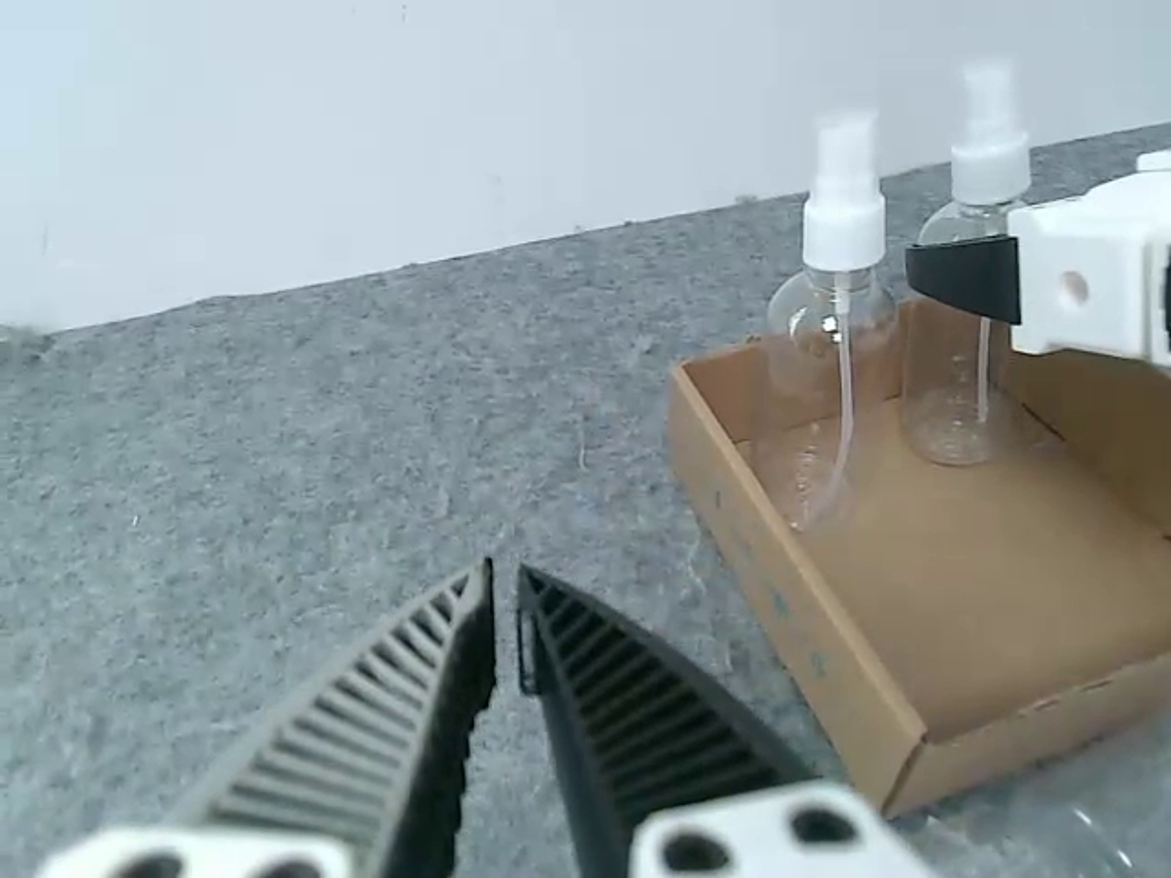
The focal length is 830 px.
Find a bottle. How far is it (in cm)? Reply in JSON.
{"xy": [831, 315], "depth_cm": 24.4}
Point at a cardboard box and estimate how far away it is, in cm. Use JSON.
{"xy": [965, 635], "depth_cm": 25.5}
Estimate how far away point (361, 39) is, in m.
0.358
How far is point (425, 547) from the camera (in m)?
0.275
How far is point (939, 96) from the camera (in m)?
0.410
